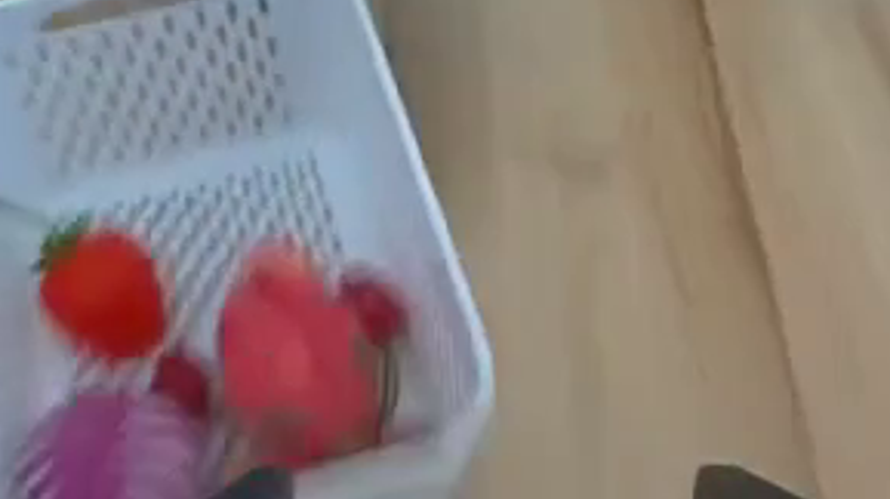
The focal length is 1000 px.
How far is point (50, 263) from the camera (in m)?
0.337
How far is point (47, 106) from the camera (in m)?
0.352
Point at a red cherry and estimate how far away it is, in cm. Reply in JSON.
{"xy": [377, 306], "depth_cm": 32.7}
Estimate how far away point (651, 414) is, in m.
0.334
